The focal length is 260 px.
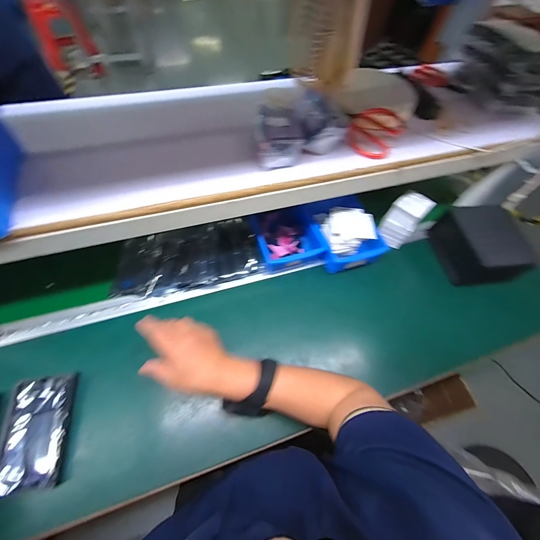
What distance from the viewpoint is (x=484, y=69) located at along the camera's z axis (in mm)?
547

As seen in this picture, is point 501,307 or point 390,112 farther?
point 501,307

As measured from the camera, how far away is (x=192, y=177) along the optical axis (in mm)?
417

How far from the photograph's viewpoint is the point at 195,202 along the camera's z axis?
38.7 cm

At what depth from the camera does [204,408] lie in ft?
1.455

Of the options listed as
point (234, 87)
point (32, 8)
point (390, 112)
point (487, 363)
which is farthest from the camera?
point (32, 8)

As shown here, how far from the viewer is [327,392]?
0.370 m

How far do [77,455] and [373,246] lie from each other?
0.634m

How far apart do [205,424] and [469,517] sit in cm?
36.7

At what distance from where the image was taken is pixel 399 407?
1.090 metres

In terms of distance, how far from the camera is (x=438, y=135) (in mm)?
504

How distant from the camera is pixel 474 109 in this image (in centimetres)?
53.3

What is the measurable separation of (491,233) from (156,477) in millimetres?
773

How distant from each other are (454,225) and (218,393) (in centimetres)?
60.8

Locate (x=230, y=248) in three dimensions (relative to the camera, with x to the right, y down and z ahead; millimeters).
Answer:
(-86, -48, 572)

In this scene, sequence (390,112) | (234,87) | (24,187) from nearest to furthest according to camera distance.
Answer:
(24,187) < (390,112) < (234,87)

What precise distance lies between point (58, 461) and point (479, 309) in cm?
81.3

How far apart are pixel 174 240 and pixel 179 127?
0.236 m

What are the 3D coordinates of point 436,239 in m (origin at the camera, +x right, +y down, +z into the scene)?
(0.401, -0.075, 0.632)

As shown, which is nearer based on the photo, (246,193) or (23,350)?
(246,193)

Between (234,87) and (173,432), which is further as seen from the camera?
(234,87)

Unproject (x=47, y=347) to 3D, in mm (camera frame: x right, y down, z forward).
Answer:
(-419, 145, 492)

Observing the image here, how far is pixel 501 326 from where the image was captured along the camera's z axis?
535 mm
